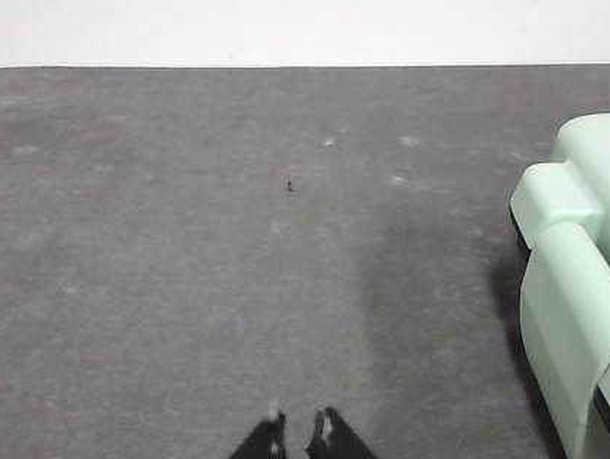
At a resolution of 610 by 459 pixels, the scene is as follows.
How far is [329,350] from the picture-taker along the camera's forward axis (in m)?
0.311

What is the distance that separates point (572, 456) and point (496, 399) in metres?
0.049

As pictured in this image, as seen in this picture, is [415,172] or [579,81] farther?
[579,81]

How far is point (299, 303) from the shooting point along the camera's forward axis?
0.344 m

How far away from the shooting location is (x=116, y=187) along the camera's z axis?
0.460 meters

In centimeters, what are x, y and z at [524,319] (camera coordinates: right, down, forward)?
(9.4, 3.9, 28.5)

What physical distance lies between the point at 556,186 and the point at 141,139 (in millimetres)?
346

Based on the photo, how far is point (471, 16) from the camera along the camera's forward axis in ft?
2.214

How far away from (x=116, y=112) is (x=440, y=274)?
1.132ft

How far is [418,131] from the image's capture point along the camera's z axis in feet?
1.786

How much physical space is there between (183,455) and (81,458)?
3.9 centimetres

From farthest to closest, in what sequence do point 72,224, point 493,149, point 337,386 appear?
point 493,149, point 72,224, point 337,386

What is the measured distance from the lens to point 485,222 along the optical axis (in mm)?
416

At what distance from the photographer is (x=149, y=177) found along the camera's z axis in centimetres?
47.4

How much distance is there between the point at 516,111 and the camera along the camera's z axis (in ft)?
1.912

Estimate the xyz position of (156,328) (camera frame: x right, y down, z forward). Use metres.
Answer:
(-0.073, 0.049, 0.326)

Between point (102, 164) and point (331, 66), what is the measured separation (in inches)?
11.65

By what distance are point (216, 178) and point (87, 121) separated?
0.162 meters

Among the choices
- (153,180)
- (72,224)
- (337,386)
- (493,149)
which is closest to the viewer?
(337,386)

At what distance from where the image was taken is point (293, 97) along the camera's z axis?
2.025 ft

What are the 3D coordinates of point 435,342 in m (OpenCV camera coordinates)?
(0.062, 0.054, 0.316)

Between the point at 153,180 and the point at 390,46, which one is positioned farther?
the point at 390,46
